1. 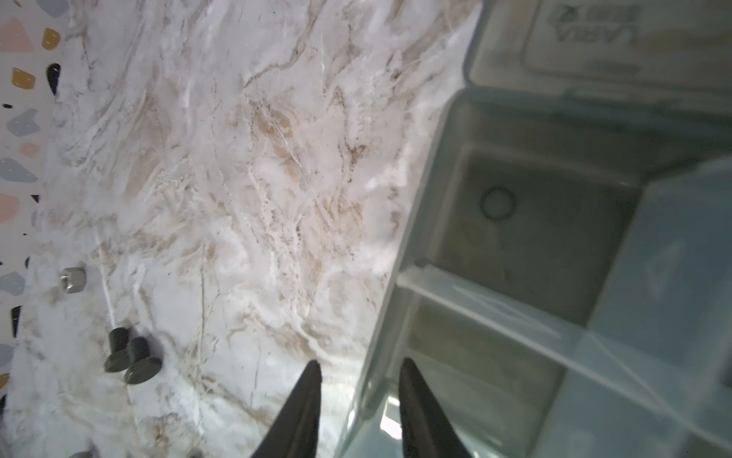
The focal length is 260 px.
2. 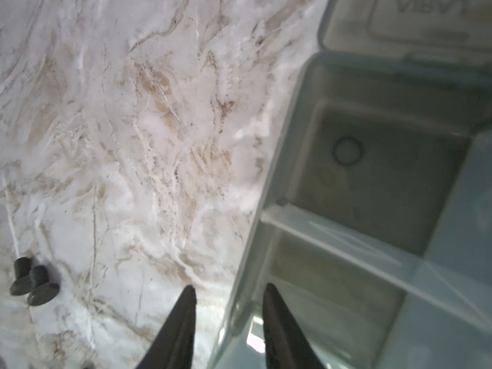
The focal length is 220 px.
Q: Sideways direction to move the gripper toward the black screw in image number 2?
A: Left
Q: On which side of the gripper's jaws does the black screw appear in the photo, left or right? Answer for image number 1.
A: Left
